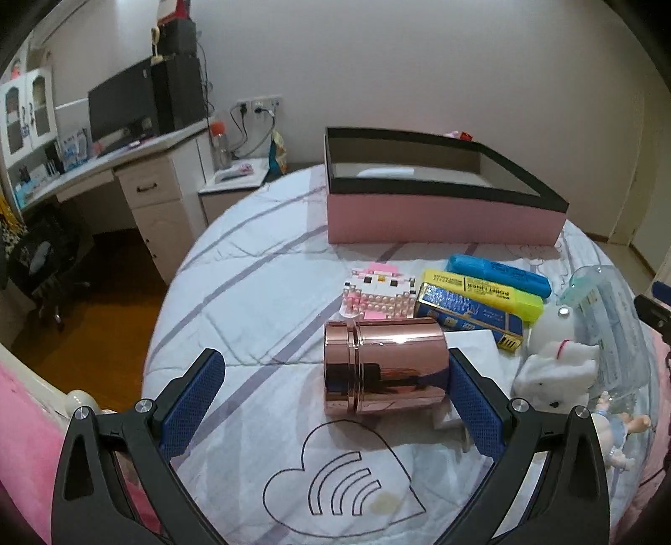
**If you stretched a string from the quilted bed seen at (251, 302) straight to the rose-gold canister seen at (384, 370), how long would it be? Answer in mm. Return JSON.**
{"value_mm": 104}

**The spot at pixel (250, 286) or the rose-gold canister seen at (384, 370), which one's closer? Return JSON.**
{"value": "rose-gold canister seen at (384, 370)"}

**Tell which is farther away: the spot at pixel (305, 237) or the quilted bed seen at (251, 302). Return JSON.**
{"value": "spot at pixel (305, 237)"}

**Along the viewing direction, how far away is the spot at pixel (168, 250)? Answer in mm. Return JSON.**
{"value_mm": 1034}

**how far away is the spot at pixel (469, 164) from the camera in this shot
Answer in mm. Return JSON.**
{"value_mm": 376}

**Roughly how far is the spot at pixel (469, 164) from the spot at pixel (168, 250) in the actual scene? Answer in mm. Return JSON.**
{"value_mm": 1193}

